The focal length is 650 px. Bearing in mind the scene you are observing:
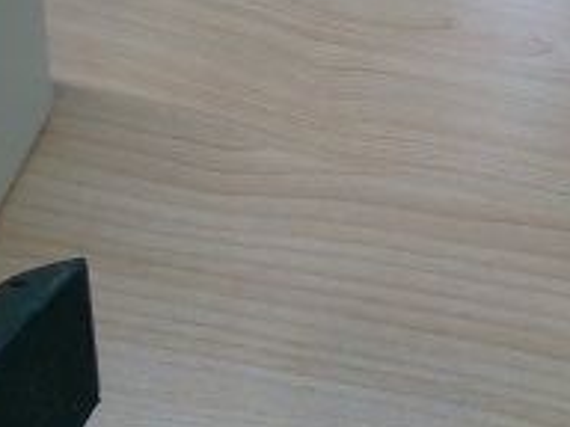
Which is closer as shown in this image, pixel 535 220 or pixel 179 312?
pixel 179 312

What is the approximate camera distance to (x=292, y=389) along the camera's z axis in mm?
161

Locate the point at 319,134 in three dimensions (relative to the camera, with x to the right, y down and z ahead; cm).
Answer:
(1.2, -2.6, 21.8)

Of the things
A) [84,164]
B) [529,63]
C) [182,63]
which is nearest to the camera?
[84,164]

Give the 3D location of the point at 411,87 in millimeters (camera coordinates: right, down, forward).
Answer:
(47, -46, 240)

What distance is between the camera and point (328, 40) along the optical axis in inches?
9.84

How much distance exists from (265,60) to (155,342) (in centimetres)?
11.8

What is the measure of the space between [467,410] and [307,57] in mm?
139

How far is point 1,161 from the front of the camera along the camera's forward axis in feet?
0.568

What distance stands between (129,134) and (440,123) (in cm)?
10.7

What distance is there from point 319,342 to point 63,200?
84 mm

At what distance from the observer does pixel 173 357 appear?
16.3cm

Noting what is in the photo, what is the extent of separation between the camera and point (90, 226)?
0.602 ft

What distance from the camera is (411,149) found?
0.219 meters

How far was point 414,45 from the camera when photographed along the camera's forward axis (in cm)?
25.5

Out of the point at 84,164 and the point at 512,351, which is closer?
the point at 512,351

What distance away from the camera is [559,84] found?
9.94 inches

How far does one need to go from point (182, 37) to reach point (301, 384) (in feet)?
0.455

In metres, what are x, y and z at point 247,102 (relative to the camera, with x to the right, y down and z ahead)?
(-0.013, -0.038, 0.223)

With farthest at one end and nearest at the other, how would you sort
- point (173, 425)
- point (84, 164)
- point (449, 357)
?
point (84, 164) → point (449, 357) → point (173, 425)

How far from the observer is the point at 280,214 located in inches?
7.68

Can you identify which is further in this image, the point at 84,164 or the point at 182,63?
the point at 182,63

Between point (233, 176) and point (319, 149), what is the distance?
0.031 m
